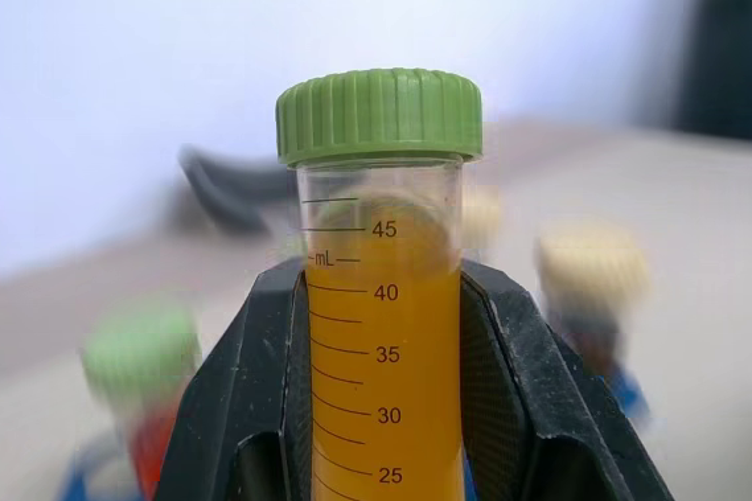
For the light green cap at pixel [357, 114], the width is 11 mm.
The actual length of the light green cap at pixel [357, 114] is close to 31 mm.
